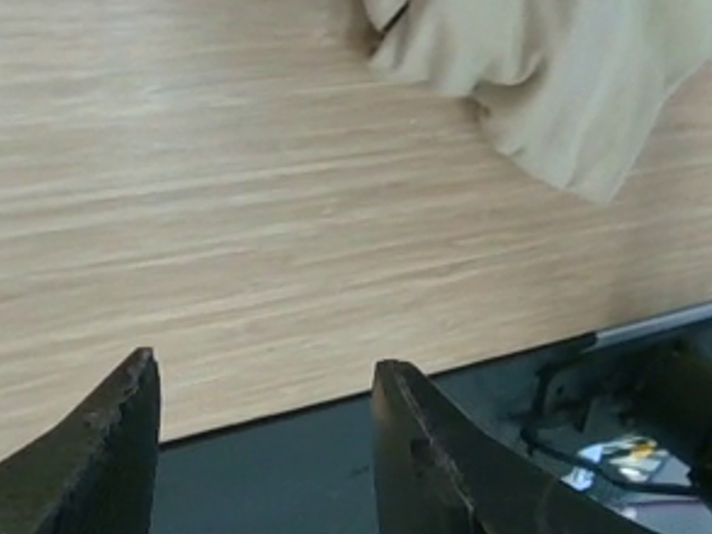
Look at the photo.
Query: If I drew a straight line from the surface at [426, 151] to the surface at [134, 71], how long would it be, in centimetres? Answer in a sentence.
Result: Measured in 3D, the distance from the surface at [426, 151] to the surface at [134, 71] is 15.1 cm.
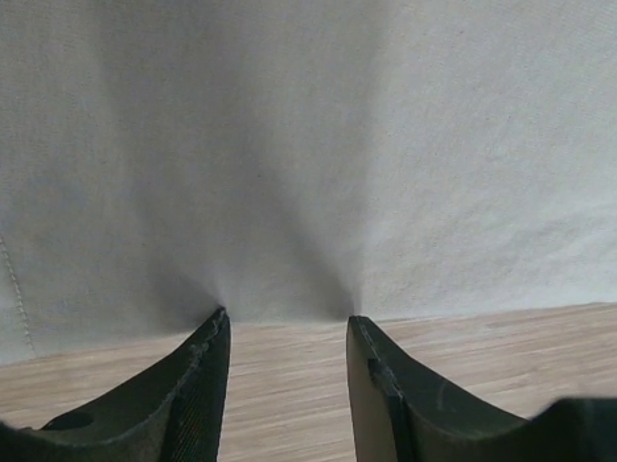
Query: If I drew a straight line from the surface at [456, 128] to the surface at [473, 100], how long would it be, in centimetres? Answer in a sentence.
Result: Measured in 3D, the distance from the surface at [456, 128] to the surface at [473, 100] is 0.8 cm.
